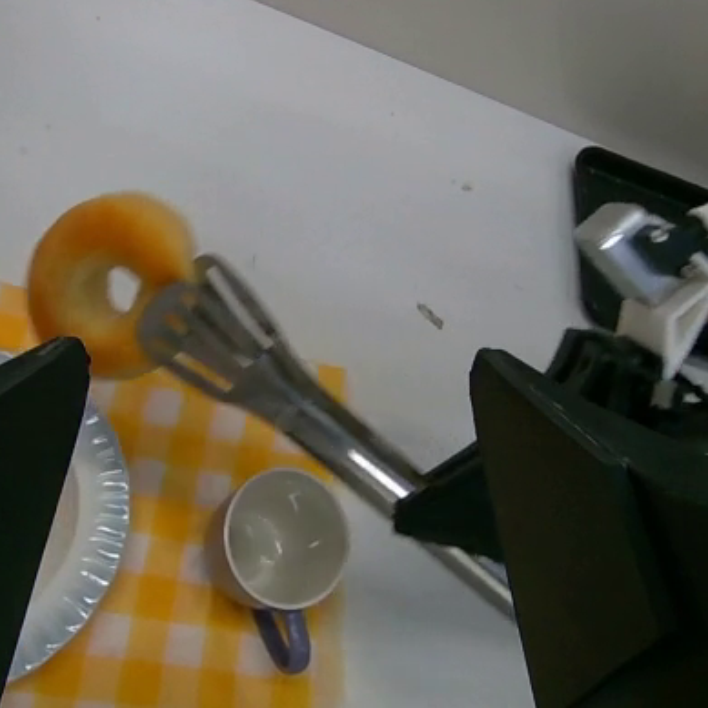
[request] In the left-right direction, how far is the yellow checked cloth at (164, 643) from the fingers?
[reply] Left: 85 millimetres.
[request] teleop check: sideways distance from claw to the white plate at (91, 525)?
[reply] Left: 131 millimetres.
[request] Hey, is the cup at (277, 536) within 700 millimetres of your fingertips right now?
[reply] Yes.
[request] Tell me whether the jaws would still fall short of the white plate at (91, 525) once pushed 100 millimetres along their axis.
[reply] No.
[request] How far in the gripper's pointing direction does the yellow checked cloth at (164, 643) lie beyond the fingertips?
[reply] 27 millimetres.
